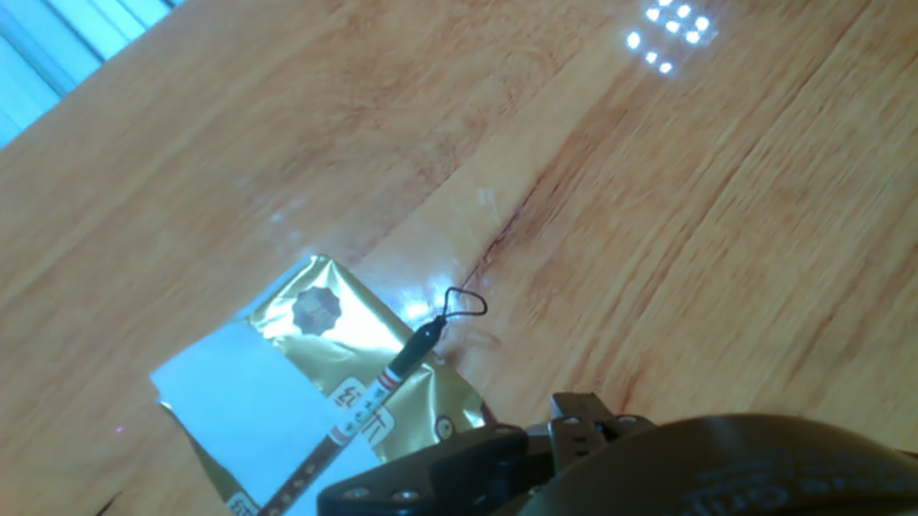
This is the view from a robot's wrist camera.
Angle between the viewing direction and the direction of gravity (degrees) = 11
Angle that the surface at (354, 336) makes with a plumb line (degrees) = 87
